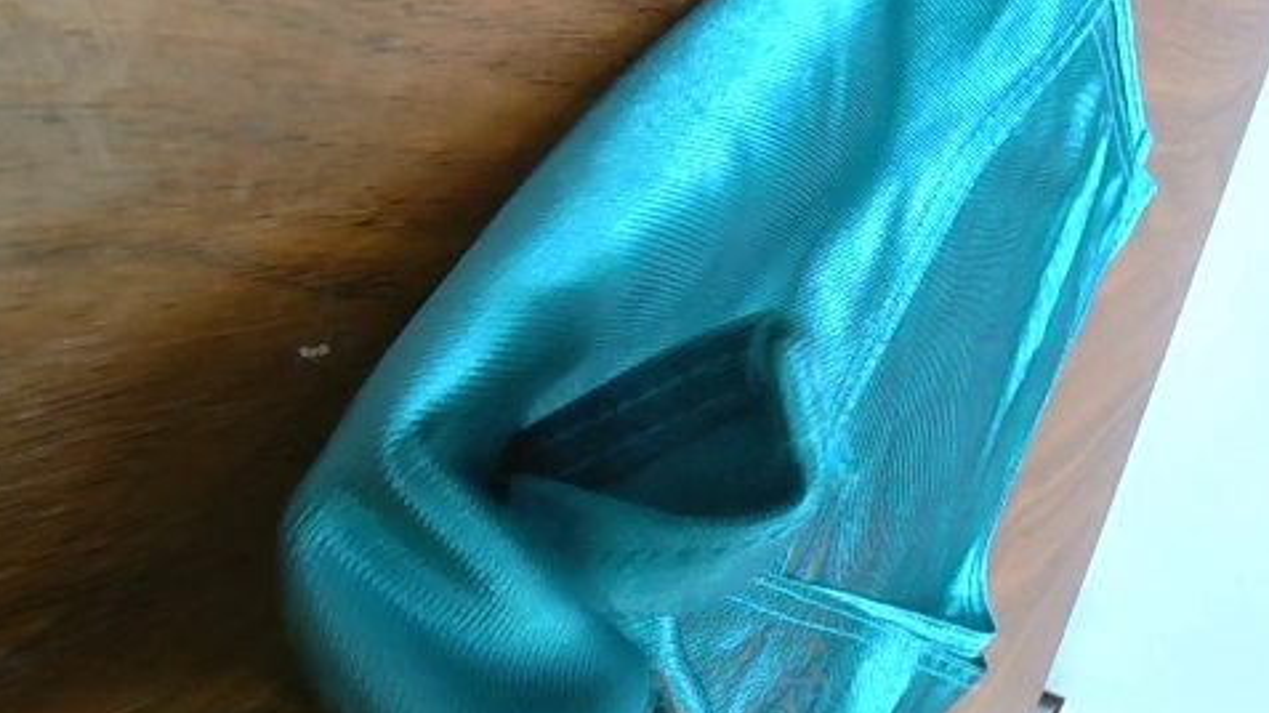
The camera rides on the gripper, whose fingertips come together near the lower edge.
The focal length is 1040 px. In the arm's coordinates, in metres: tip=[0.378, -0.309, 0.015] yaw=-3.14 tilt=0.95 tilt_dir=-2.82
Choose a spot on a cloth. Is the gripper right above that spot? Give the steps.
Cloth: pixel (693, 440)
Where the gripper would land: (588, 668)
Offset right in the image ~ -0.004 m
Offset up in the image ~ 0.047 m
Image right, in the arm's axes = (cos(yaw), sin(yaw)) = (cos(-3.14), sin(-3.14)) = (-1.000, -0.002)
Image up, in the arm's axes = (-sin(yaw), cos(yaw)) = (0.002, -1.000)
Move = offset right * image right + offset up * image up = -0.004 * (-1.000, -0.002) + 0.047 * (0.002, -1.000) = (0.004, -0.047) m
Goal = tip + move = (0.378, -0.309) + (0.004, -0.047) = (0.382, -0.356) m
Length of the move = sqrt(0.004**2 + (-0.047)**2) = 0.047 m
Lined up (within 0.02 m)? 0.047 >= 0.02, so no
